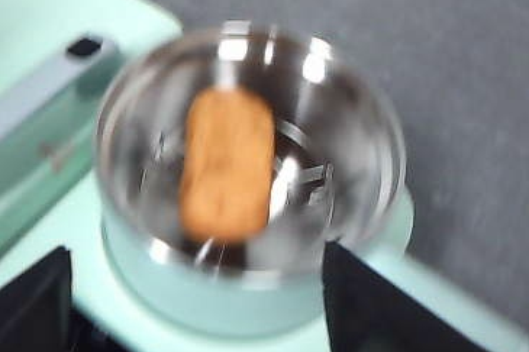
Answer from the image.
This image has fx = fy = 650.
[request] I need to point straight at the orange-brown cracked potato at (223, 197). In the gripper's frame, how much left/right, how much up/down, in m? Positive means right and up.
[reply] (0.013, -0.081)
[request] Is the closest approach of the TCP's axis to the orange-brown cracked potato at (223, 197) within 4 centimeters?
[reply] No.
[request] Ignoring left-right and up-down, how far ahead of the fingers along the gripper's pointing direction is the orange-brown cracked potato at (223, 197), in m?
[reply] 0.173
